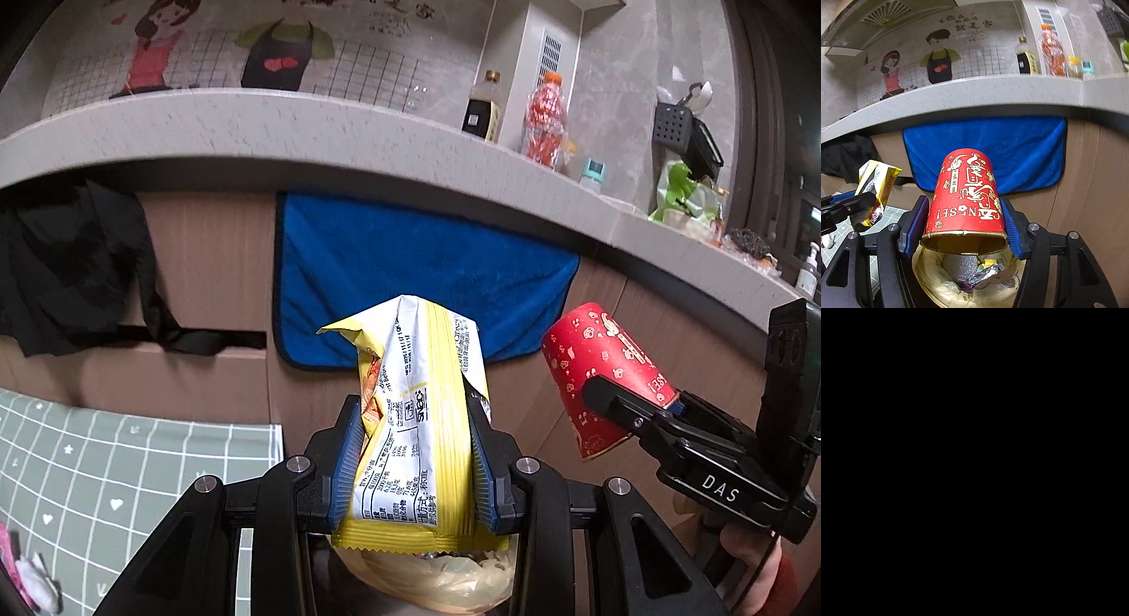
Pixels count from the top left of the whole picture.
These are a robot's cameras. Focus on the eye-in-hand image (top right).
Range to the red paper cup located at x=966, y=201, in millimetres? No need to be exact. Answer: 88
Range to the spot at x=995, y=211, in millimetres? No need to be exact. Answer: 88
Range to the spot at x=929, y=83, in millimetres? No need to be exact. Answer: 814
